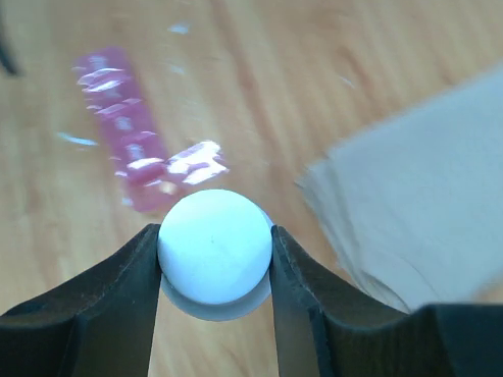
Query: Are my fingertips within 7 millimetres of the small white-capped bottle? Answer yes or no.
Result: no
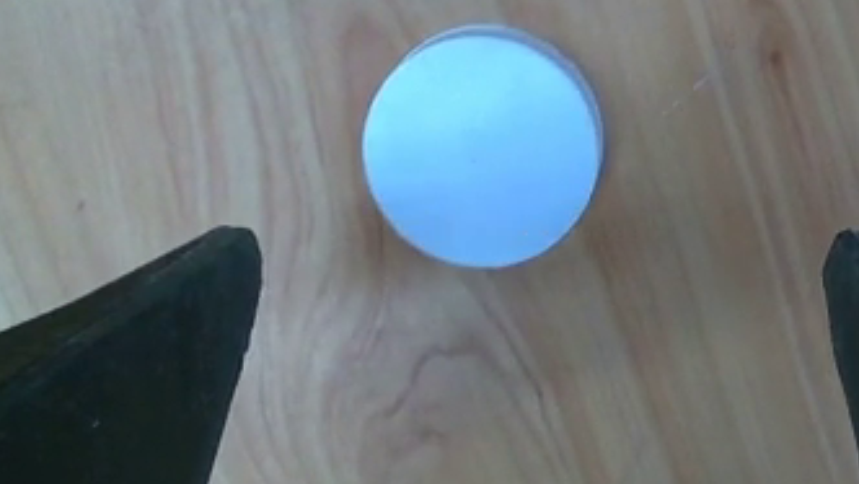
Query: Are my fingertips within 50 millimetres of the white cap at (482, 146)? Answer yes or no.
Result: yes
